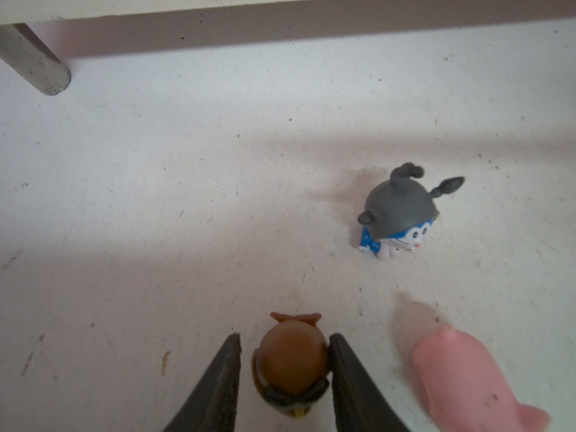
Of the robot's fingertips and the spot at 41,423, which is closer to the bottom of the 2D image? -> The spot at 41,423 is closer to the bottom edge than the robot's fingertips.
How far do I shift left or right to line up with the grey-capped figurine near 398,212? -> 4.6 cm to the right to line up with the grey-capped figurine near 398,212.
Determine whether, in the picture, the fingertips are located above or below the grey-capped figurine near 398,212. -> The fingertips appear below the grey-capped figurine near 398,212 in the picture.
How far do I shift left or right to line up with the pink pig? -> 6.8 cm to the right to line up with the pink pig.
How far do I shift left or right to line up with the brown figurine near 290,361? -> 0.2 cm to the right to line up with the brown figurine near 290,361.
